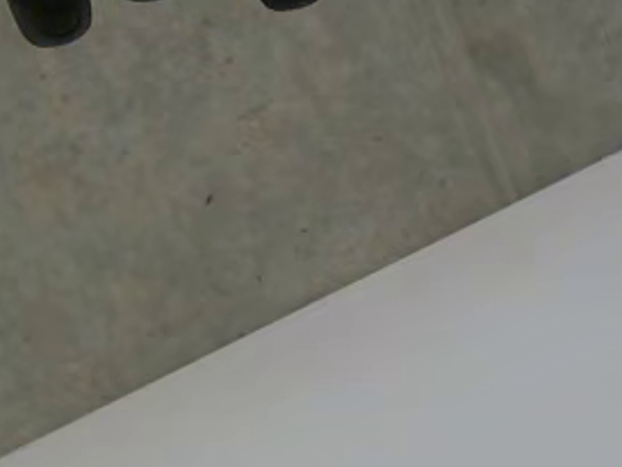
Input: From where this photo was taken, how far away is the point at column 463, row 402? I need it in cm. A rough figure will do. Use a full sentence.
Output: Seen from the camera, the point at column 463, row 402 lies at a depth of 38 cm.
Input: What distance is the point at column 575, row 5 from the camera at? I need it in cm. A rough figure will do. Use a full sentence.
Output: The z-distance from the camera to the point at column 575, row 5 is 68 cm.
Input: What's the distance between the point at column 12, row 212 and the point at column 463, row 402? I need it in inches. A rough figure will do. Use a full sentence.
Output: The distance from the point at column 12, row 212 to the point at column 463, row 402 is 14 in.
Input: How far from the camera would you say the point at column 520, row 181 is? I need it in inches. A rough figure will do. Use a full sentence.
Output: Relative to the camera, the point at column 520, row 181 sits at a depth of 27 in.
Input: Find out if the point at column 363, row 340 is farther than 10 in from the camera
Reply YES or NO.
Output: YES
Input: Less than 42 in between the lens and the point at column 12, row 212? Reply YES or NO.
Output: YES
